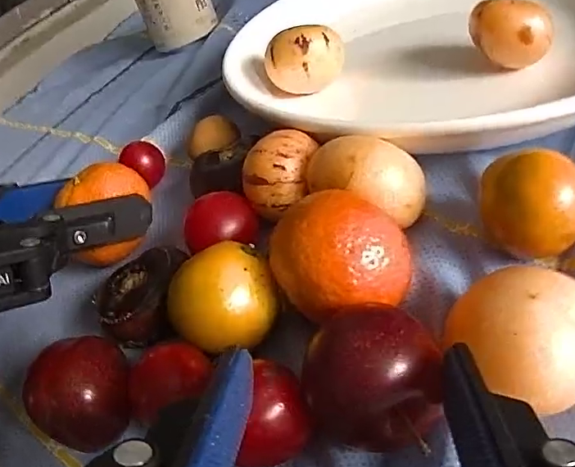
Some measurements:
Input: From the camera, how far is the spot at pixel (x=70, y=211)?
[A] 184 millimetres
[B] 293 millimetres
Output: A
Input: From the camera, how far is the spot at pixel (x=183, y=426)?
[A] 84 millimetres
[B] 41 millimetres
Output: A
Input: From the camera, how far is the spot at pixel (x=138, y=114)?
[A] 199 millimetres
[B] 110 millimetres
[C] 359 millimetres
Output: C
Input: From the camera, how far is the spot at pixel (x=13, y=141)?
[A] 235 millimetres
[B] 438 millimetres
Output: B
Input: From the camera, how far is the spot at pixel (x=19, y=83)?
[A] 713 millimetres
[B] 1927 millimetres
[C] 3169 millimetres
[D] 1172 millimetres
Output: D
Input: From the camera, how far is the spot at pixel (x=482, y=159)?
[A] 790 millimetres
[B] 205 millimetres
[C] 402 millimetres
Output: B
